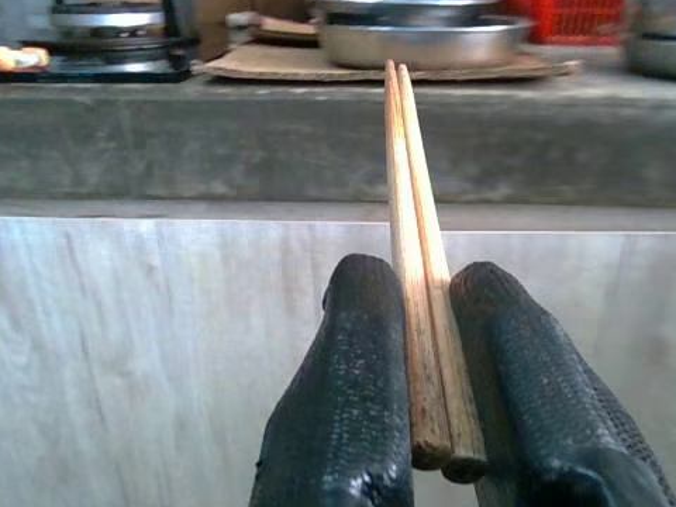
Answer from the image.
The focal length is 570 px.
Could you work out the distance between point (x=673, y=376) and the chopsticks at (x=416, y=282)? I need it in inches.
17.4 in or so.
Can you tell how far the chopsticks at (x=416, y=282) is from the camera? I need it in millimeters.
The depth is 102 mm.
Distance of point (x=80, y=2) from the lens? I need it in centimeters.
Depth: 61.8 cm.
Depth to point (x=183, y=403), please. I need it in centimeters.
The depth is 51.9 cm.
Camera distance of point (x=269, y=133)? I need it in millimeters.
392 mm.
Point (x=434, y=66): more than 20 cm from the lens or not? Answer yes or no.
yes
